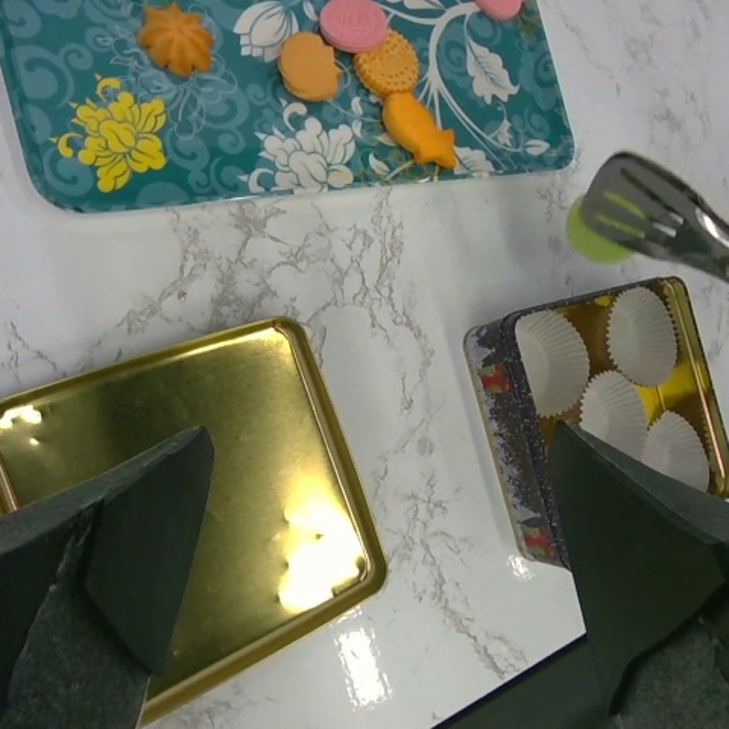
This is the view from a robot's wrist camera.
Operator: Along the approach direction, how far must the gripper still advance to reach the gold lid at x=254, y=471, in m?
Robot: 0.09 m
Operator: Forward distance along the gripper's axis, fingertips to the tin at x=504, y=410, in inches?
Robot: 6 in
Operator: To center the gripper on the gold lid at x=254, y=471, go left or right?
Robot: left
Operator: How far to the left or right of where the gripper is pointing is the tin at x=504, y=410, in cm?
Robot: right by 8 cm
